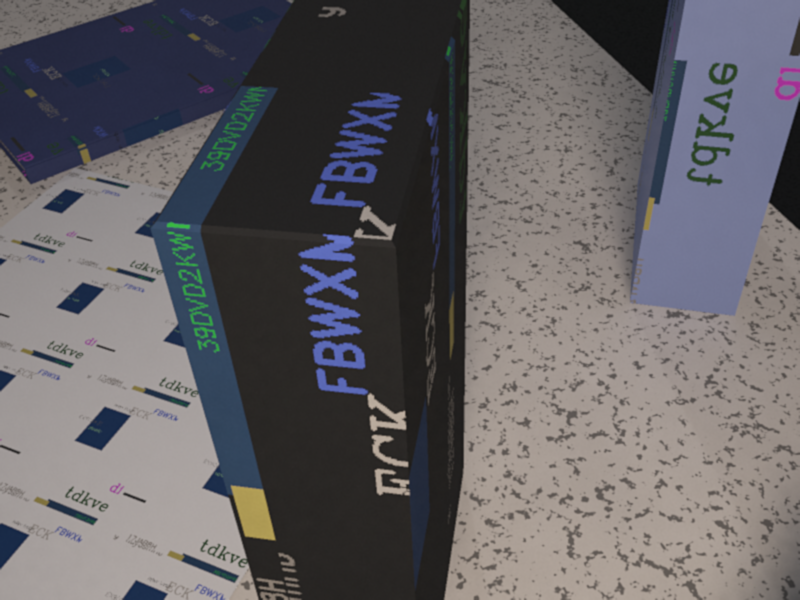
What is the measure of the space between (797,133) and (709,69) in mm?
1935

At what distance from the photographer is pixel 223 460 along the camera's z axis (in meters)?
0.17

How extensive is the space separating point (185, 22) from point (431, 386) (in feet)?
1.50

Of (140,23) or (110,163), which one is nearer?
(110,163)

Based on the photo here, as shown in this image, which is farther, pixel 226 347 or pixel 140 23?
pixel 140 23

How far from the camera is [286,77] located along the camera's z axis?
163 mm

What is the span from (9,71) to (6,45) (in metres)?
0.06

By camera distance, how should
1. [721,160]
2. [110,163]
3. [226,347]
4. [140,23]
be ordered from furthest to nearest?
[140,23] → [110,163] → [721,160] → [226,347]

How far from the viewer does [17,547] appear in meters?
0.29

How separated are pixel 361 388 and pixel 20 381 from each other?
0.823ft

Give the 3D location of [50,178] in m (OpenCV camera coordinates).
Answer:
(-0.184, -0.064, 0.461)

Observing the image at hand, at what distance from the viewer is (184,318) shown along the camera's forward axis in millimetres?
144

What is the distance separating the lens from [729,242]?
0.34 m

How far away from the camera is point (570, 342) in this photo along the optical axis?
0.36m

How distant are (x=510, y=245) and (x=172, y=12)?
0.32 metres

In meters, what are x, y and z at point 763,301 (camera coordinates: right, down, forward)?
(0.153, 0.001, 0.369)

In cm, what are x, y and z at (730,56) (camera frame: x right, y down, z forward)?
(11.0, -8.1, 29.1)

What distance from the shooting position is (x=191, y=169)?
0.14 meters

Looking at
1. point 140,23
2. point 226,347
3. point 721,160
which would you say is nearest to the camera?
point 226,347

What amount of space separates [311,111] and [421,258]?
32 millimetres

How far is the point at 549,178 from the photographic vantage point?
44.2 centimetres

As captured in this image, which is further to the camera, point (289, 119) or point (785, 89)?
point (785, 89)

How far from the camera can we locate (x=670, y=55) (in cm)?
31.8
